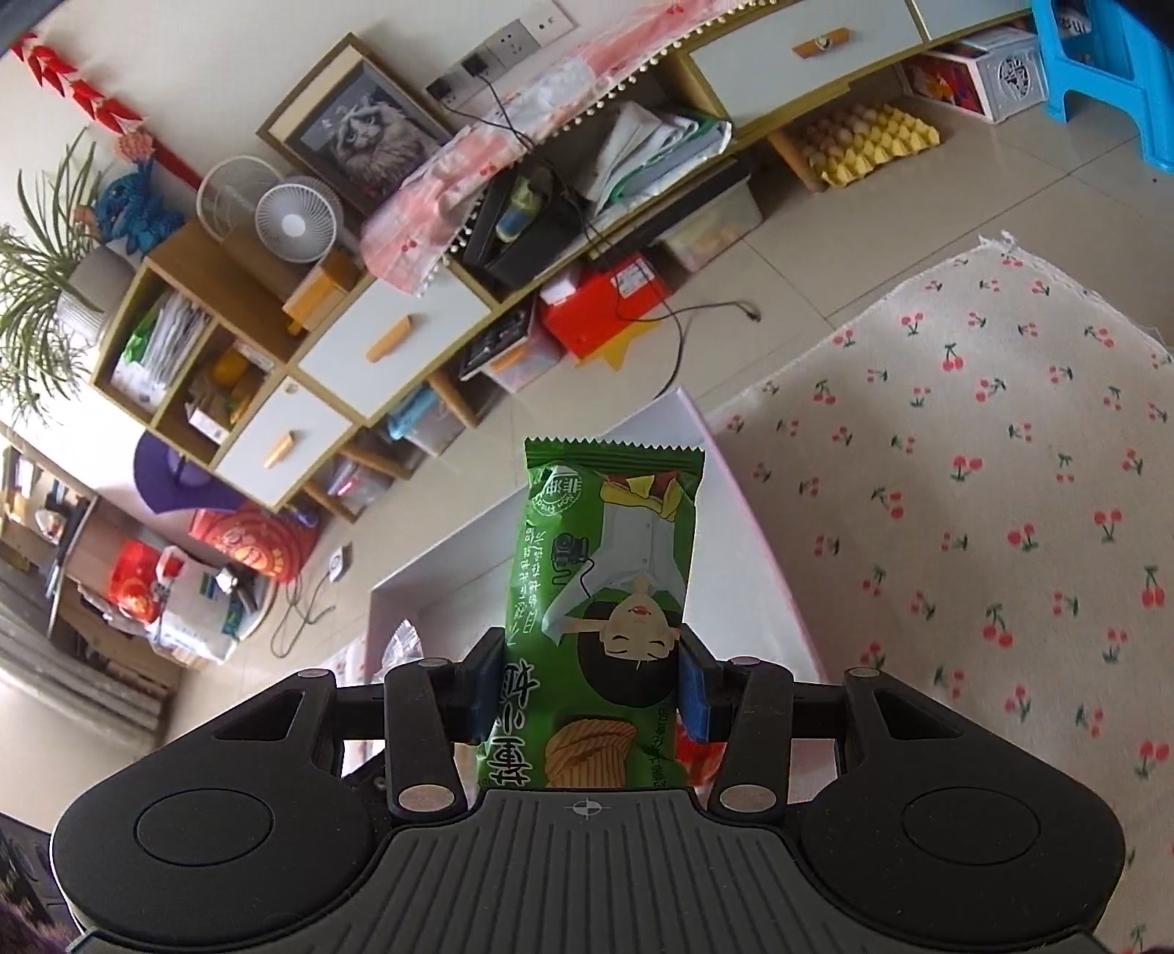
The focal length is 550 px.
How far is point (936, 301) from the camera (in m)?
0.249
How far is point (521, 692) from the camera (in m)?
0.111
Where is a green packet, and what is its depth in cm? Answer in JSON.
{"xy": [605, 538], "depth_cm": 12.5}
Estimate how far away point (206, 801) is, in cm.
4.6
